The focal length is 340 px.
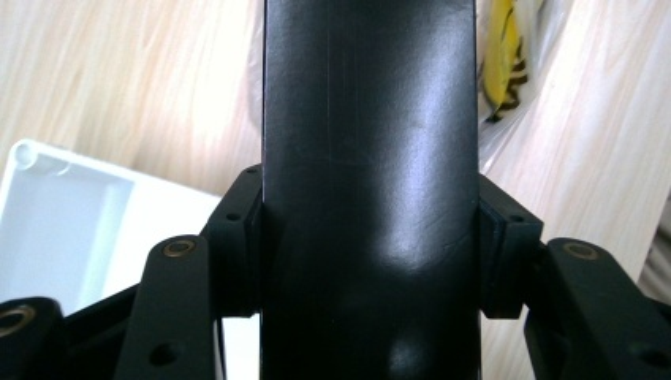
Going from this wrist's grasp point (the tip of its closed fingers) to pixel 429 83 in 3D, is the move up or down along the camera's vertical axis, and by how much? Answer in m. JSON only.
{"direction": "up", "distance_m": 0.029}

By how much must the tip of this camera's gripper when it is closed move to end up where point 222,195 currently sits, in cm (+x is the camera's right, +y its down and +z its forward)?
(-10.4, 0.2, 17.3)

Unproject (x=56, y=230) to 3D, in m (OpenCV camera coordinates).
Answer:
(-0.216, 0.031, 0.264)

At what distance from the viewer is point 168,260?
69 mm

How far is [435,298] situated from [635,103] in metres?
0.27

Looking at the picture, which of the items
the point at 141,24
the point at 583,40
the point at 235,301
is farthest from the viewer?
the point at 141,24

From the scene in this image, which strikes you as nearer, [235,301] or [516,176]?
[235,301]

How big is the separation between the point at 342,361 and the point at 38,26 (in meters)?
0.40

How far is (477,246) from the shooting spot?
86mm

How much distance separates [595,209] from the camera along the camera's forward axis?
249mm

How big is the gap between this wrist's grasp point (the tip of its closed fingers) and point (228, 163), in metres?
0.20

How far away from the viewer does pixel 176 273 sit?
6.5cm

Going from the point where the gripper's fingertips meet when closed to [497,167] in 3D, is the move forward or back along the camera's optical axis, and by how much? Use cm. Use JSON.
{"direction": "forward", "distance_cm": 14.7}

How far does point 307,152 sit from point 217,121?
226 millimetres

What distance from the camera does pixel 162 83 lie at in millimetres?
293

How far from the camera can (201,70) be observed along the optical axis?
0.29m

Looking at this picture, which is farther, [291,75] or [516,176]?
[516,176]

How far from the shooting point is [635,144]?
0.25 metres

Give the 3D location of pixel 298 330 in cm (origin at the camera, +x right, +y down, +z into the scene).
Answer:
(-0.9, 3.4, 8.4)

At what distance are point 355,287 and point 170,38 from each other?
29.7 centimetres

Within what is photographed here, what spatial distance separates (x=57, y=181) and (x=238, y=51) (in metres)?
0.17

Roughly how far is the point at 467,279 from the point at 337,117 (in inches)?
2.04

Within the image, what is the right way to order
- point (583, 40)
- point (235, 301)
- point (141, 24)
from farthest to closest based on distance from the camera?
1. point (141, 24)
2. point (583, 40)
3. point (235, 301)

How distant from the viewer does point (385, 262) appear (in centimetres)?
8.5

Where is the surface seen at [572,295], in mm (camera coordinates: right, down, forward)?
(41, 18, 60)

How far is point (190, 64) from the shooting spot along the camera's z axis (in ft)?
0.95
